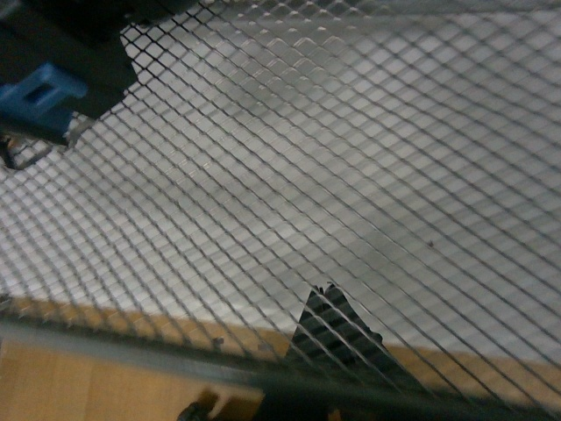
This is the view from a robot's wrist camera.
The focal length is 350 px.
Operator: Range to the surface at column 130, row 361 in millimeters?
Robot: ~71 millimetres
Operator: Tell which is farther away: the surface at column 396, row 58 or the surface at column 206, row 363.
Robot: the surface at column 396, row 58
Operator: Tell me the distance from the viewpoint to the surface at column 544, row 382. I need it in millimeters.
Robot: ~129 millimetres
